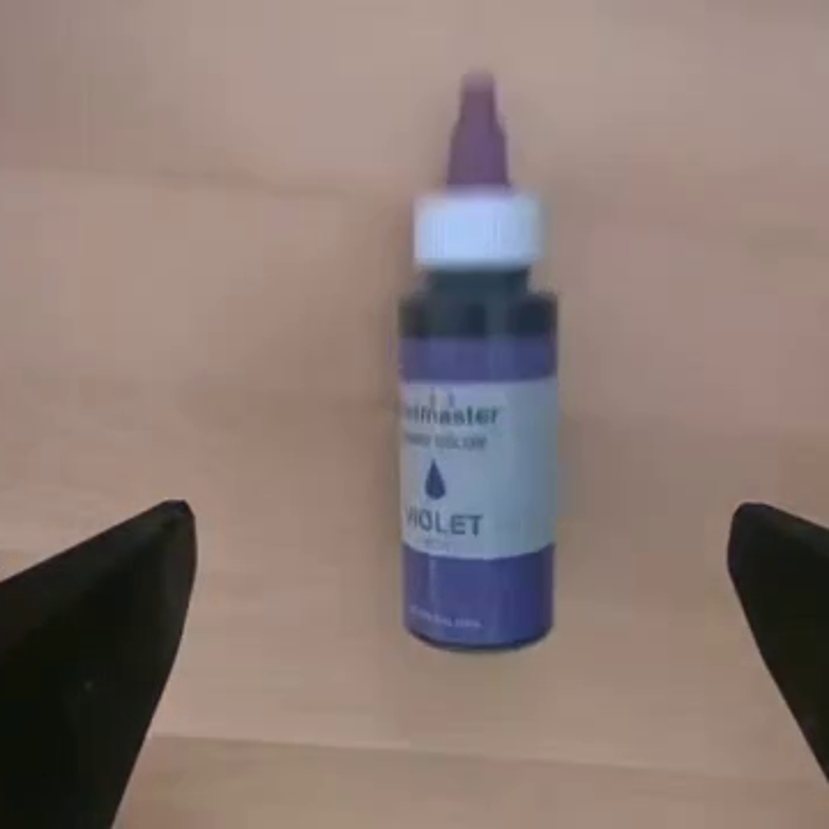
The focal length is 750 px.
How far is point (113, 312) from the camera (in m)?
0.171
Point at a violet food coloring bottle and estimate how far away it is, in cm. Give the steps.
Pixel: (480, 323)
Edges: (477, 77), (477, 648)
Size in pixels = 648 - 77 = 571 px
Real size ~ 11.9 cm
Depth = focal length * real size / size in pixels = 750 * 11.9 / 571 = 15.6 cm
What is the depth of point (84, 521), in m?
0.179
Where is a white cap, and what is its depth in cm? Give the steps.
Pixel: (480, 222)
Edges: (415, 229), (542, 229)
Size in pixels = 542 - 415 = 127 px
Real size ~ 2.6 cm
Depth = focal length * real size / size in pixels = 750 * 2.6 / 127 = 15.4 cm
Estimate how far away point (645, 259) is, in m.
0.168
